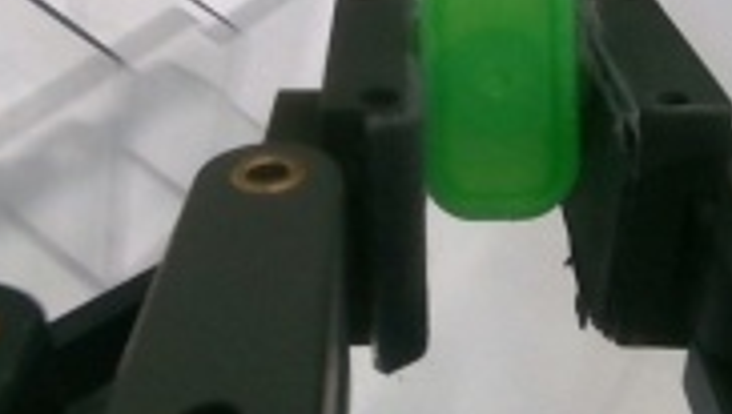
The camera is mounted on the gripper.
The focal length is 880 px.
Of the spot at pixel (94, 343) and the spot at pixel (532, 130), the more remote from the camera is the spot at pixel (532, 130).
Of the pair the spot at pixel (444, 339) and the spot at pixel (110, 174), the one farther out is the spot at pixel (444, 339).
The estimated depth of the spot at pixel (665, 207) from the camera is 0.086m.
